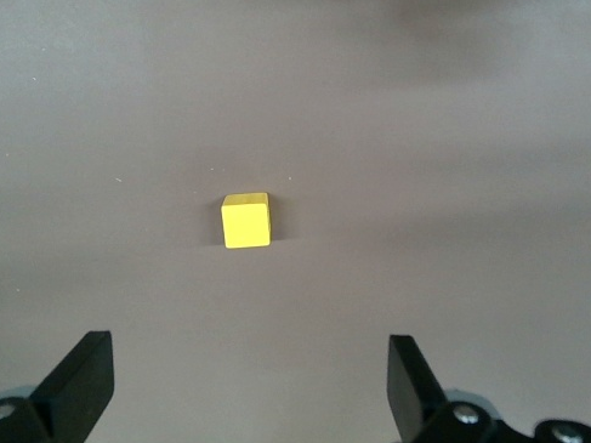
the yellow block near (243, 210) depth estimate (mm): 505
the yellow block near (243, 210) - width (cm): 5
